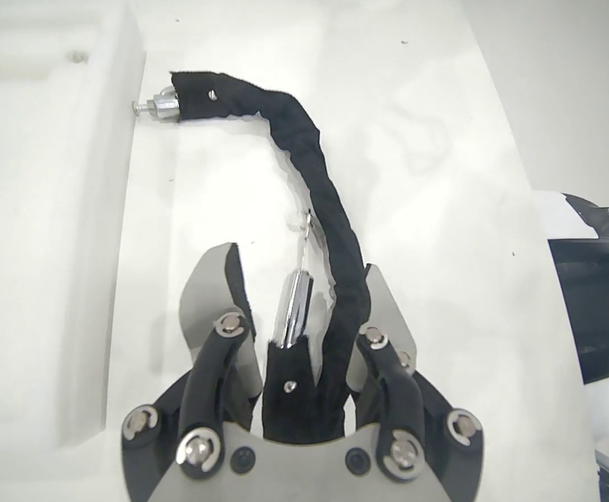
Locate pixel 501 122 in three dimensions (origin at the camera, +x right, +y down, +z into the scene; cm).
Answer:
(21.3, -13.8, 28.9)

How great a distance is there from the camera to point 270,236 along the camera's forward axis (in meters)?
0.203

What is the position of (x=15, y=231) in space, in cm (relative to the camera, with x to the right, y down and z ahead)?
(-16.5, -1.2, 14.3)

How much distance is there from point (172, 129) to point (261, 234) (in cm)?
11.5

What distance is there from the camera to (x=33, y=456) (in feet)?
0.429

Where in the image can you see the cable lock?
[319, 154]

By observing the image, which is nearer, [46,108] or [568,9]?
[46,108]

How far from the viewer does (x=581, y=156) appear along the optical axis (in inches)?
49.34

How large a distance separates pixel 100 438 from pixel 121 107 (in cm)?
22.1

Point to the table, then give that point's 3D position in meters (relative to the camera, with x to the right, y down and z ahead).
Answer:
[437, 139], at (0.129, -0.108, 0.265)

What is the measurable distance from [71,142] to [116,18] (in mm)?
111

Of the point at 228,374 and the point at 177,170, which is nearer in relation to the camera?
the point at 228,374

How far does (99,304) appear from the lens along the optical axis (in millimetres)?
156

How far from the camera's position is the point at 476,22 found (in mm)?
1417

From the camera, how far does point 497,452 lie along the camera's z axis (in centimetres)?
17.6

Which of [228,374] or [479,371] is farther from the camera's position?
[479,371]

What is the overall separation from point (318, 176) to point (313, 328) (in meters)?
0.112

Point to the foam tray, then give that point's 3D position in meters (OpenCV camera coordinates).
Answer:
[44,194], at (-0.154, -0.034, 0.152)

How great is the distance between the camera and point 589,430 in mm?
193

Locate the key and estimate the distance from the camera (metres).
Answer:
(308, 233), 0.209 metres

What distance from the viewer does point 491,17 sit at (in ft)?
4.792
